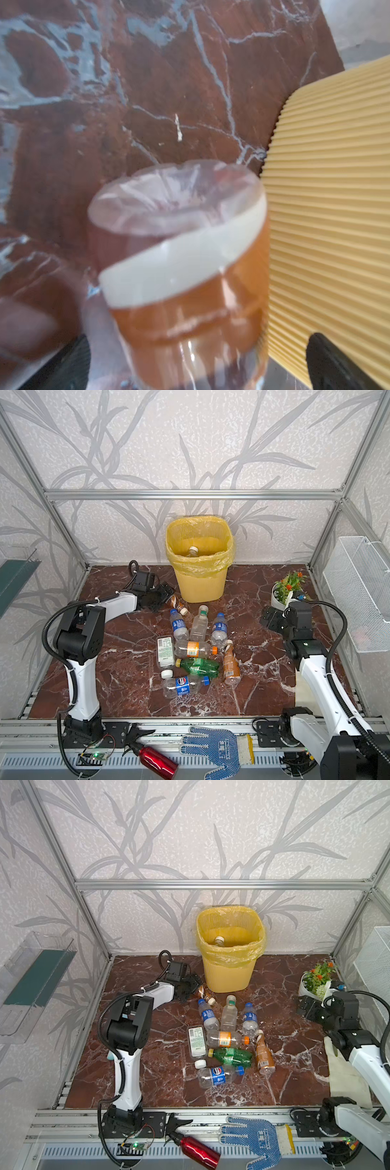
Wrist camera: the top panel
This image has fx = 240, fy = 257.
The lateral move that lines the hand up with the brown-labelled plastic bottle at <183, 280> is 0.3 centimeters to the left.
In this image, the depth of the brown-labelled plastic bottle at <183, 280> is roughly 5.7 centimeters.
